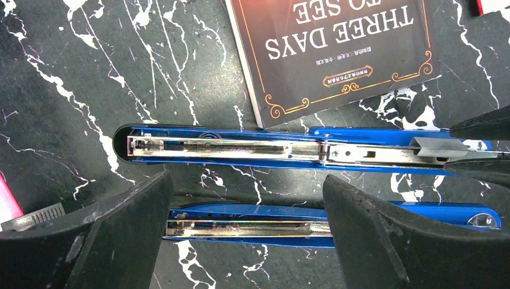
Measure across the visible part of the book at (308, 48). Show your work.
Physical span ≈ 14.4 cm
Edge pixels: (241, 65), (432, 18)
Apparent span = √((432 - 241)² + (65 - 18)²) = 197 px
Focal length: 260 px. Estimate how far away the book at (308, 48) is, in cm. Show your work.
Depth = focal length · physical span / apparent span = 260 · 14.4 / 197 = 19.0 cm
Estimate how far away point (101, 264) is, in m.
0.079
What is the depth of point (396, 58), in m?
0.189
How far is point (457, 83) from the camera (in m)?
0.206
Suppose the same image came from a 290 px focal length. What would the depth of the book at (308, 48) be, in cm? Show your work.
Depth = focal length · physical span / apparent span = 290 · 14.4 / 197 = 21.2 cm
